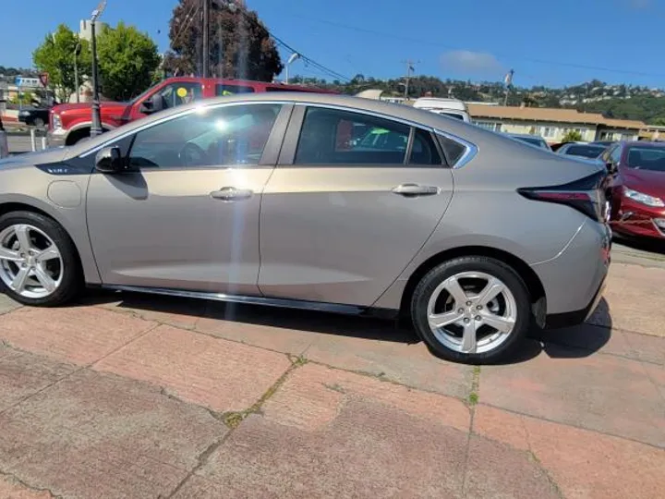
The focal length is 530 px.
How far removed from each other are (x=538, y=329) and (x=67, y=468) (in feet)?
10.8

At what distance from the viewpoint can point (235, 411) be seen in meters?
2.79

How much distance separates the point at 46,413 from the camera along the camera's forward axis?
269 cm

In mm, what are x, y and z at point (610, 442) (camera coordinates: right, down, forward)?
(1441, 997, 2719)

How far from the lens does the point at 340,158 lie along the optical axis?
3.42 metres

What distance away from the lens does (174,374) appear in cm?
313

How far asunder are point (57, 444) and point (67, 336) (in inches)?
47.7

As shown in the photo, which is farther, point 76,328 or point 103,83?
point 103,83

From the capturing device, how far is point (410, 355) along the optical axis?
11.6 ft

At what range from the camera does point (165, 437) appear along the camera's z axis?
2557 millimetres

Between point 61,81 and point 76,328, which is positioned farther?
point 61,81

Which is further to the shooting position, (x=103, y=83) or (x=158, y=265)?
(x=103, y=83)

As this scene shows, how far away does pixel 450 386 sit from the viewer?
3.17 m

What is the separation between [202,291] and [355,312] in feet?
3.55

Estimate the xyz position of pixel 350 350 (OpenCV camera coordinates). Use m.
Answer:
(0.12, 0.69, 3.56)

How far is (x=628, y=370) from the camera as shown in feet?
11.6

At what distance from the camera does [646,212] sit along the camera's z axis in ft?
22.4

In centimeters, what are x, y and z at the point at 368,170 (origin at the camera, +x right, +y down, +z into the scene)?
(22, -50, 332)

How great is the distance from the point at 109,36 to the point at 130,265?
63.1 metres

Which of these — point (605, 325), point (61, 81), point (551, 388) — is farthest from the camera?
point (61, 81)

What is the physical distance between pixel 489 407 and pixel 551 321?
2.37 ft

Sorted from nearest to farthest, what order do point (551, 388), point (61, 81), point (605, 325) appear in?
point (551, 388) → point (605, 325) → point (61, 81)

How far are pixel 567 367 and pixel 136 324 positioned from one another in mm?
2997
